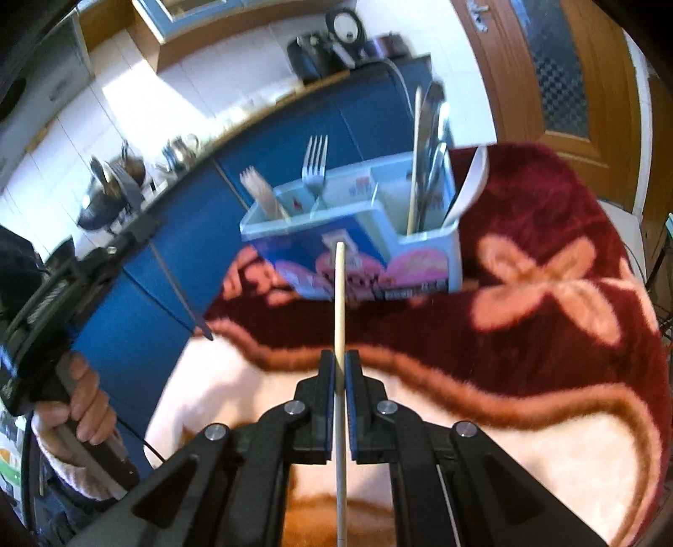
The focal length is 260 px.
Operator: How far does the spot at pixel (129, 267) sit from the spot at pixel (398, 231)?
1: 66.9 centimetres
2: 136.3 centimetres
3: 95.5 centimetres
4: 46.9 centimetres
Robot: 1
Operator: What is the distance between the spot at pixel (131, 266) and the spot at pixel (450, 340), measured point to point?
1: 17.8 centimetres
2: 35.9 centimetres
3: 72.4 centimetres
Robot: 3
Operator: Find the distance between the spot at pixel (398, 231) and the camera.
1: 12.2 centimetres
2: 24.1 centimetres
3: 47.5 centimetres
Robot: 2
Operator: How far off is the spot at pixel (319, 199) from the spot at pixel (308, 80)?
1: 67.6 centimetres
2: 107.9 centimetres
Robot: 2
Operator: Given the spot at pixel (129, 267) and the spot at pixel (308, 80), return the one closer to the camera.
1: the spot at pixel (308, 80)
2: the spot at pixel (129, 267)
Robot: 2
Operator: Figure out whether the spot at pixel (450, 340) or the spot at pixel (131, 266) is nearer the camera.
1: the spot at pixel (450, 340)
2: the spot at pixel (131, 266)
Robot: 1
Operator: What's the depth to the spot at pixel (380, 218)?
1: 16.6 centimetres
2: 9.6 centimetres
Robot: 1
